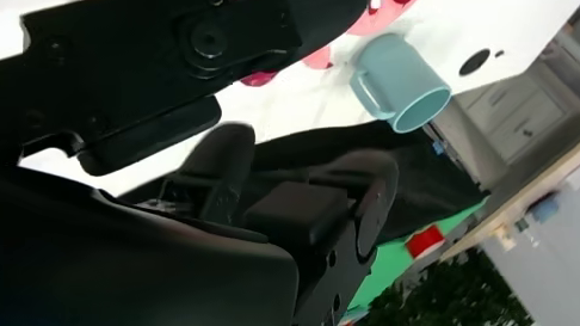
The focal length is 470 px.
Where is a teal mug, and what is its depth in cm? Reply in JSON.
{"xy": [395, 82], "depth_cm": 51.3}
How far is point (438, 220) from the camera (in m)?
1.13
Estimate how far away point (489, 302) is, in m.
4.76
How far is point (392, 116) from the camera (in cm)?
51.1
